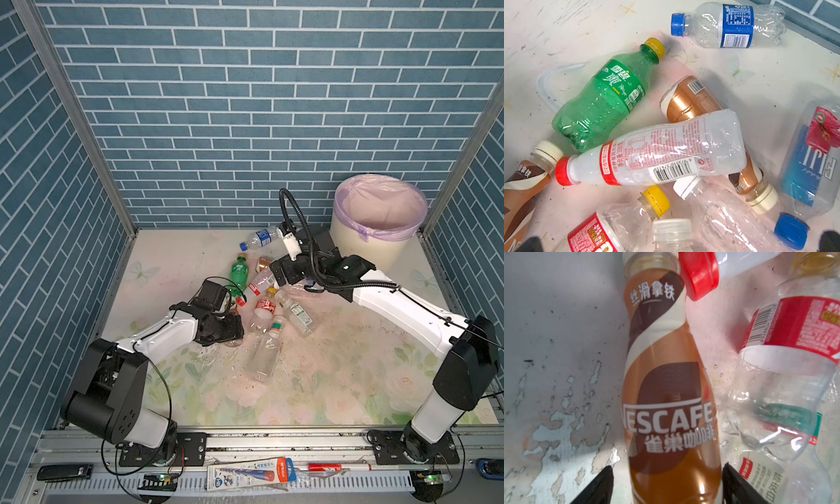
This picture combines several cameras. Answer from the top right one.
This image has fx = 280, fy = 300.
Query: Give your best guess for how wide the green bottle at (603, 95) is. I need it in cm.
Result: roughly 5.8 centimeters
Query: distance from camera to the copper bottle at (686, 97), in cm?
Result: roughly 31.6 centimeters
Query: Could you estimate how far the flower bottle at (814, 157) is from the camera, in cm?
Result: roughly 30.3 centimeters
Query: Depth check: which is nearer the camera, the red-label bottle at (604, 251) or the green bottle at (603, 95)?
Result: the red-label bottle
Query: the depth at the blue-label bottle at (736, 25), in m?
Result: roughly 0.376 meters
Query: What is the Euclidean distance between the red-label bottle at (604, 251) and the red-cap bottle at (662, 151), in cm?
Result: roughly 9.6 centimeters
